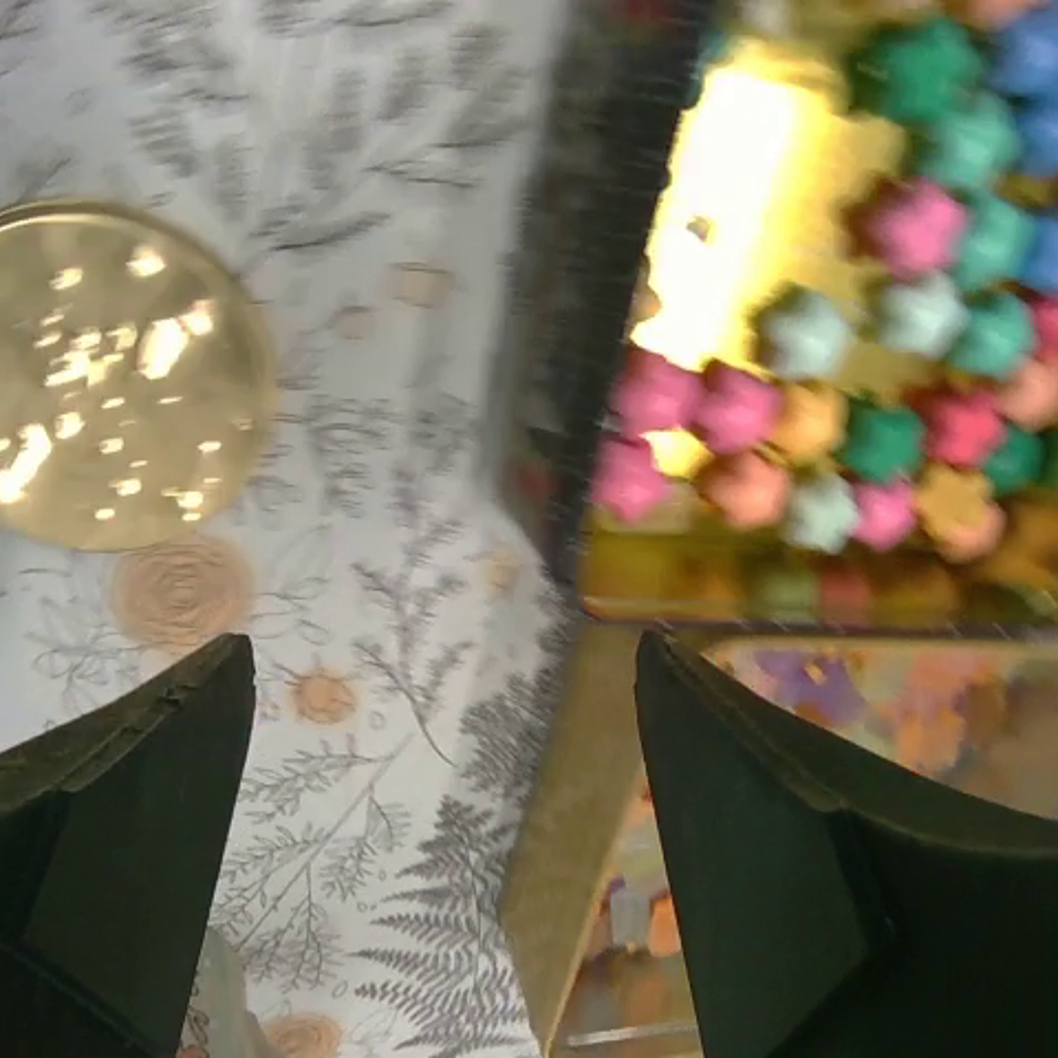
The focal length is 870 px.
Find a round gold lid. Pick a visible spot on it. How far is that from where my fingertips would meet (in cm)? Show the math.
Where the fingertips would meet: pixel (444, 650), depth ≈ 14.9 cm
Round gold lid: pixel (87, 362), depth ≈ 19.8 cm
Forward = object depth - fingertip depth = 19.8 - 14.9 = 4.9 cm
Right of the fingertips ≈ -8.2 cm
Down from the fingertips ≈ -6.0 cm
Distance = √(forward² + right² + down²) = √(4.9² + (-8.2)² + (-6.0)²) = 11.3 cm
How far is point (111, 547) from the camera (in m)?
0.22
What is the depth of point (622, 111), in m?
0.18
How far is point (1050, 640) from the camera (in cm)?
25.3
